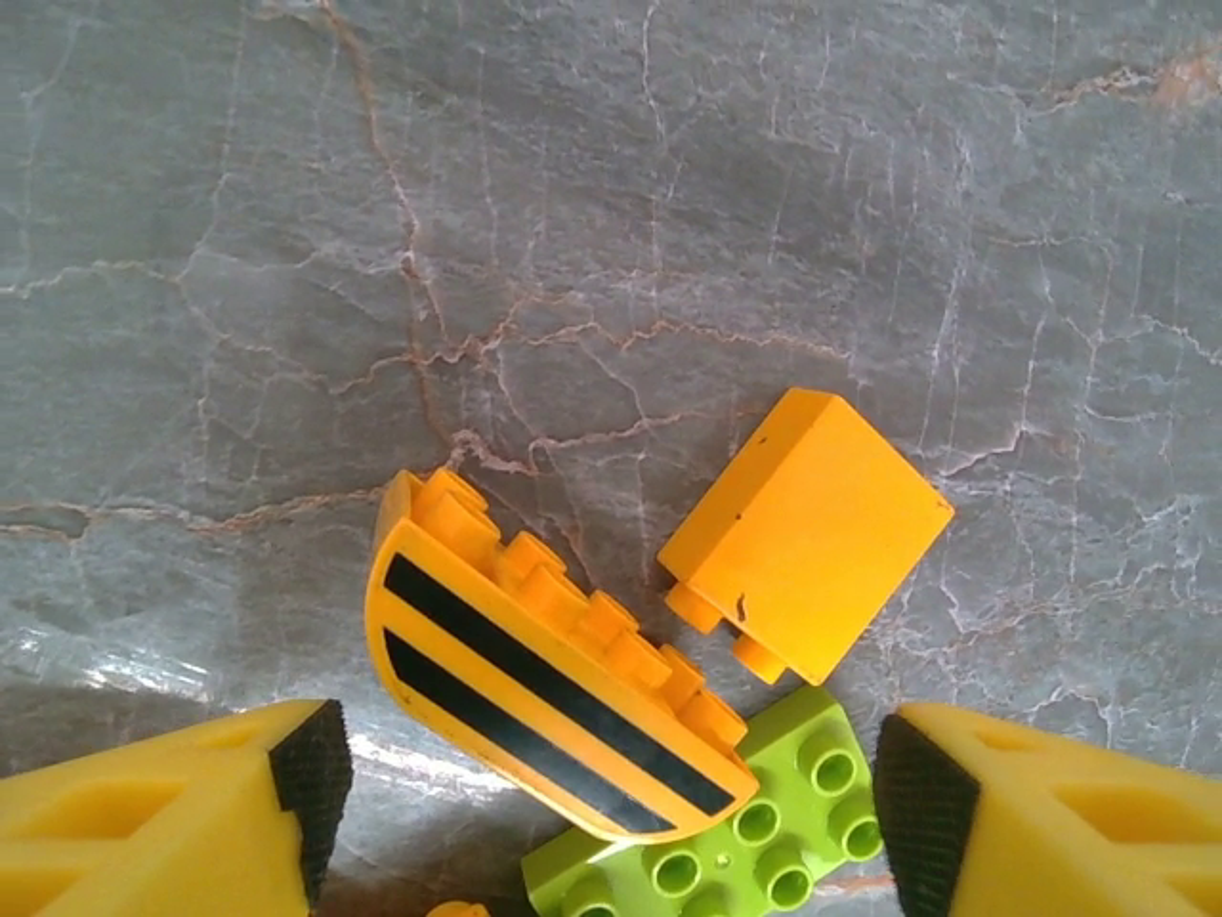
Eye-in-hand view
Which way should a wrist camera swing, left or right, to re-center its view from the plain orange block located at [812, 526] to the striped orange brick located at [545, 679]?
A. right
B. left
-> B
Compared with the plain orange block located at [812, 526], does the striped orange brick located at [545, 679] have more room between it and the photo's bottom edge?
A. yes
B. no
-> B
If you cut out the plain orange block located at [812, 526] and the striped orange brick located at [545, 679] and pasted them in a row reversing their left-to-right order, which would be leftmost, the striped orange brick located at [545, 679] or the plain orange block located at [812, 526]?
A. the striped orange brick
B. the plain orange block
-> B
